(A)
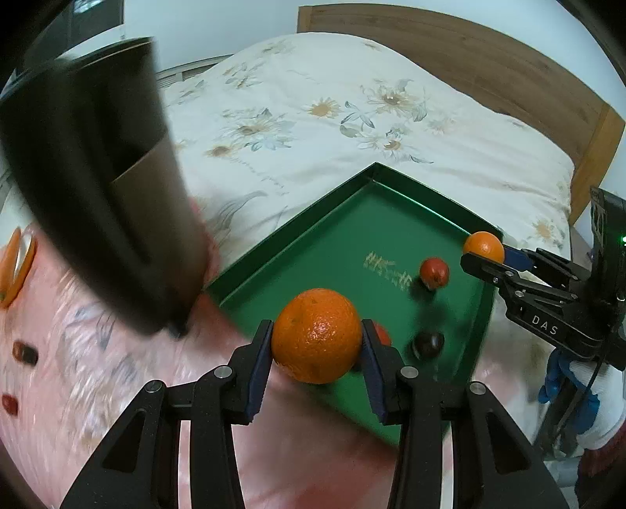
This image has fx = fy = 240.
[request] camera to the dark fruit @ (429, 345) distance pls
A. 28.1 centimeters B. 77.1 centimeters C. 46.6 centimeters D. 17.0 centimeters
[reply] D.
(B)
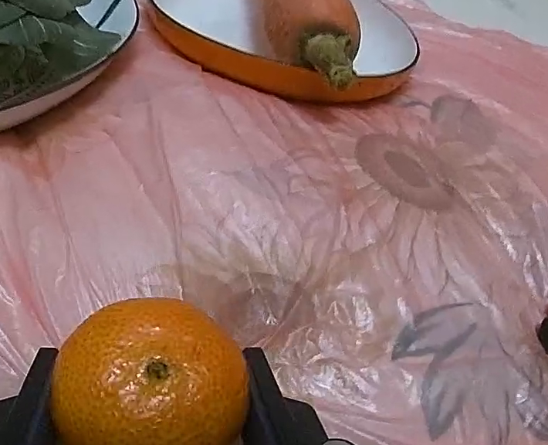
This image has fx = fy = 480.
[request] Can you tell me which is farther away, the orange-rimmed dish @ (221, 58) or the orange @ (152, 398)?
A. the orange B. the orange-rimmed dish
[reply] B.
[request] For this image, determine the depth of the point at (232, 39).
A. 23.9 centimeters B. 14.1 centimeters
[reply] A.
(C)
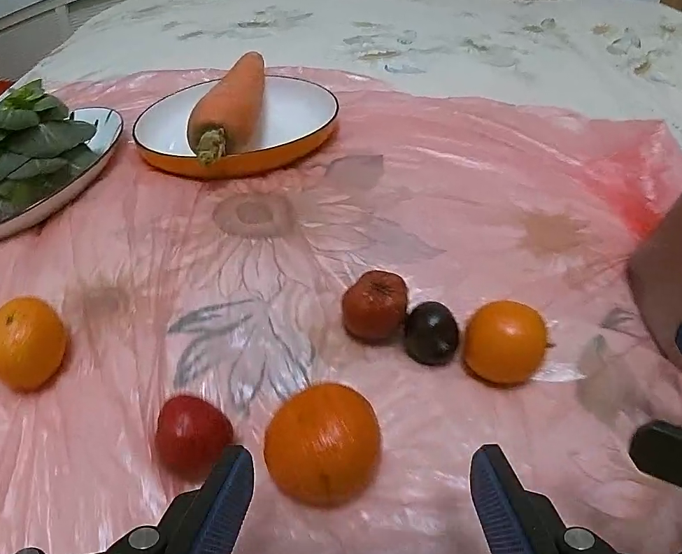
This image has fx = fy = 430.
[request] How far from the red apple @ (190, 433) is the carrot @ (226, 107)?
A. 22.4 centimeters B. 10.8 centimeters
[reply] A.
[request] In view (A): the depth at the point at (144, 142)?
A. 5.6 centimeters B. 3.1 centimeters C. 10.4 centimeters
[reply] C.
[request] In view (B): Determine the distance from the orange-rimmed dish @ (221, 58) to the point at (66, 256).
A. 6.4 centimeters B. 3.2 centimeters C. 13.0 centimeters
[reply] C.
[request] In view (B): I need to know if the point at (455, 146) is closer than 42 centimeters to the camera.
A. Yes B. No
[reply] A.
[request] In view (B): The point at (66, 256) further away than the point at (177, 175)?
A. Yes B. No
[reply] B.
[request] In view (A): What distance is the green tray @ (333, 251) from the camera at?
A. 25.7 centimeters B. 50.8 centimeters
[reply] A.
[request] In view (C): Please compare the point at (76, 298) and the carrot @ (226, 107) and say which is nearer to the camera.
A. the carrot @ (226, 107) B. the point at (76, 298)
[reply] B.
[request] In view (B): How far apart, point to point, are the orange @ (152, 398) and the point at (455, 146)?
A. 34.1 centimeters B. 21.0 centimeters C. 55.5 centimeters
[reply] B.
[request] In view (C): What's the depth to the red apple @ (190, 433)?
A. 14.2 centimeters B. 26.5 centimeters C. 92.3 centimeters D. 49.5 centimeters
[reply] A.
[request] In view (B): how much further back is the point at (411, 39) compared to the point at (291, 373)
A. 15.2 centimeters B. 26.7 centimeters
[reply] A.
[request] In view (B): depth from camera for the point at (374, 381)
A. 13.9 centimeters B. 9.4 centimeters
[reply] A.
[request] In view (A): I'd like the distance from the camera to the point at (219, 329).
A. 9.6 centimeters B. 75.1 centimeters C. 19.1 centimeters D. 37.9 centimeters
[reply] C.
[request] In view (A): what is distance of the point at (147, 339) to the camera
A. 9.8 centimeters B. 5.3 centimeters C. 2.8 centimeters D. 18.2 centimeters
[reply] D.
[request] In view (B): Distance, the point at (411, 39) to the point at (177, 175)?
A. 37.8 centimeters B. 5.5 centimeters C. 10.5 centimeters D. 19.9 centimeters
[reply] D.
